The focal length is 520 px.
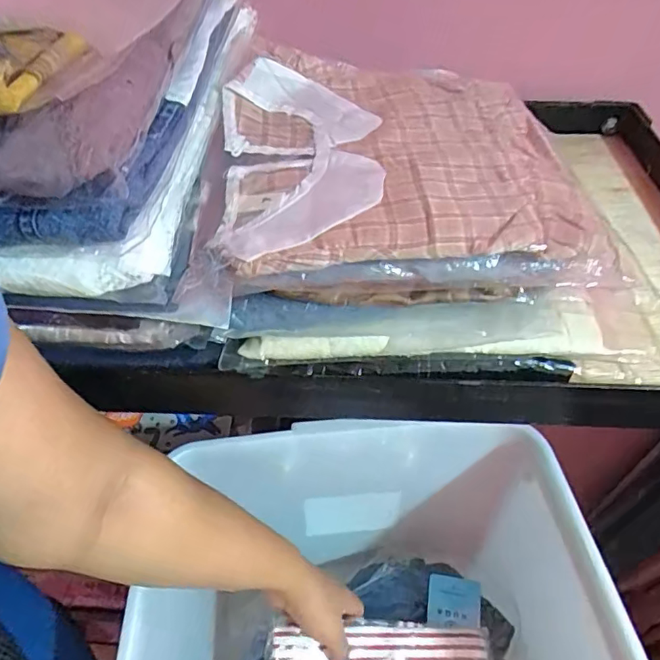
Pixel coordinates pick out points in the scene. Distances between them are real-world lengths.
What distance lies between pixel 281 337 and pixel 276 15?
290mm

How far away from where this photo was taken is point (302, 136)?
35.6cm

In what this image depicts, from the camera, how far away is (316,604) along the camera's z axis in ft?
1.477

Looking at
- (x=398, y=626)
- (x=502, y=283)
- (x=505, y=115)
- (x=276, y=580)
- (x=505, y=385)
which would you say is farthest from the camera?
(x=398, y=626)

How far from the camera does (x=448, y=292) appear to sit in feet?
0.997

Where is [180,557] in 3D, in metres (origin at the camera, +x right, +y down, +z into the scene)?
(-0.105, 0.159, 0.362)

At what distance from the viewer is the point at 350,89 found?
0.402 metres

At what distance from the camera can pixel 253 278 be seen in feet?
0.910

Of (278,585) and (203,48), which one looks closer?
(203,48)

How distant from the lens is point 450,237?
271 millimetres

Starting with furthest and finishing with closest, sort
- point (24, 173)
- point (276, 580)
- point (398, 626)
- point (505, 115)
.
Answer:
point (398, 626) → point (276, 580) → point (505, 115) → point (24, 173)

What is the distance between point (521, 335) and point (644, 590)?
3.349ft

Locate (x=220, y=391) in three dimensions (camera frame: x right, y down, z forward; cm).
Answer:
(-7.4, 4.1, 35.0)

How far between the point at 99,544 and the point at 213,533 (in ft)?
0.270

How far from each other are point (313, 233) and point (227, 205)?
67 mm

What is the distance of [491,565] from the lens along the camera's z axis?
1.863ft

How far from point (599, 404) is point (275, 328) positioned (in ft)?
0.710

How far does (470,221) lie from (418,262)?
0.036 metres

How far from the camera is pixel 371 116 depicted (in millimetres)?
379

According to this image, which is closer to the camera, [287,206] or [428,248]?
[428,248]

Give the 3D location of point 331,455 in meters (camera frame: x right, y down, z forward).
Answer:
(0.001, 0.127, 0.525)

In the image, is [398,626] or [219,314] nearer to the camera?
[219,314]

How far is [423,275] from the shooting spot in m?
0.293
